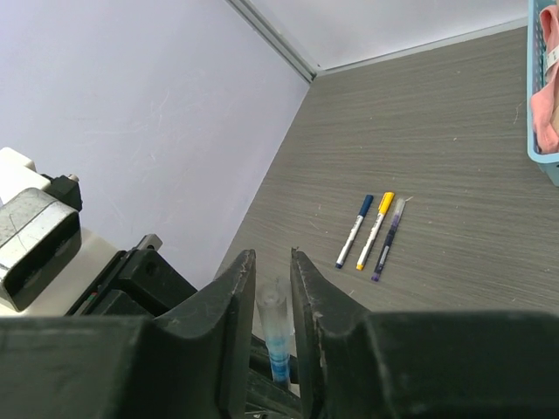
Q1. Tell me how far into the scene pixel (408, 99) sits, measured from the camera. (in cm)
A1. 65.6 centimetres from the camera.

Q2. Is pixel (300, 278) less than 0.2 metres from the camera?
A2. Yep

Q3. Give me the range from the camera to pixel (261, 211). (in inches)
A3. Approximately 32.9 inches.

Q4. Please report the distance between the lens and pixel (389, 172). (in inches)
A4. The depth is 23.9 inches.

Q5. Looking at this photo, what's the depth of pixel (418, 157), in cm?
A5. 57.5 centimetres, roughly.

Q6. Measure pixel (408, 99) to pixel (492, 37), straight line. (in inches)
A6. It comes to 6.3 inches.

